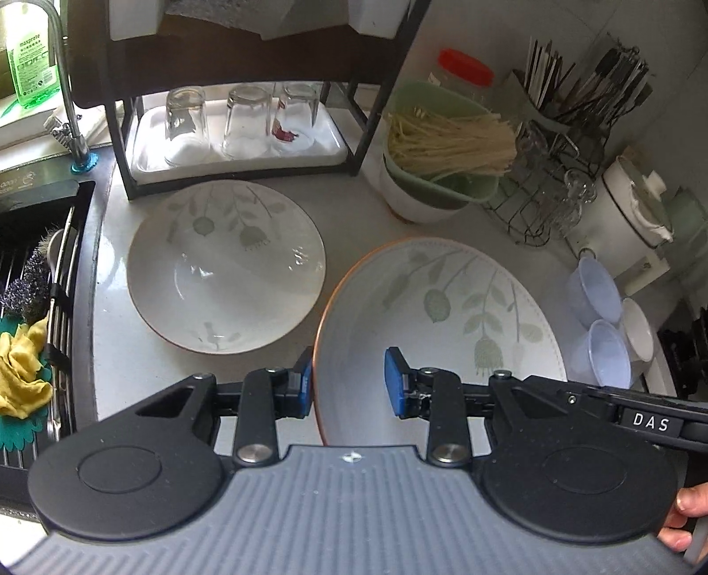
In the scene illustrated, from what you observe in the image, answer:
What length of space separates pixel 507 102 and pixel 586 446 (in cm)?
57.2

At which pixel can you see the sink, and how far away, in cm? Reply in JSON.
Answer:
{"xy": [87, 254], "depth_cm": 26.6}

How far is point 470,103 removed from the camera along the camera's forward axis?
1.133ft

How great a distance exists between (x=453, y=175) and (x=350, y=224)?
0.431ft

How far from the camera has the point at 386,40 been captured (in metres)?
0.283

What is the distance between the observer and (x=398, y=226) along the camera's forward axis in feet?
1.331

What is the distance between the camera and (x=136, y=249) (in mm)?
254

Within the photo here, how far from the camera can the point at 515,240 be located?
471 millimetres

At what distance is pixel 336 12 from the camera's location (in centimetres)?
23.9

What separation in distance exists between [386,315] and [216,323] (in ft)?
0.553

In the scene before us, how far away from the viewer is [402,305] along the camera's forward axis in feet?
0.645

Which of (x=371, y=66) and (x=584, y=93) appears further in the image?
(x=584, y=93)

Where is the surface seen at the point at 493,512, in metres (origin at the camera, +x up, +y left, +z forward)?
(-0.039, -0.023, 0.042)

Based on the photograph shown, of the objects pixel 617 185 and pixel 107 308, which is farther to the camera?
pixel 617 185

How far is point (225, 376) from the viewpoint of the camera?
0.848ft

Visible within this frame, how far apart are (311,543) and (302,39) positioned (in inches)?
14.61

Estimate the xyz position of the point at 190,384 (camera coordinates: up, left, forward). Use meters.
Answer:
(-0.032, 0.049, 0.087)

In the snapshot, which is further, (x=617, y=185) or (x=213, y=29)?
(x=617, y=185)
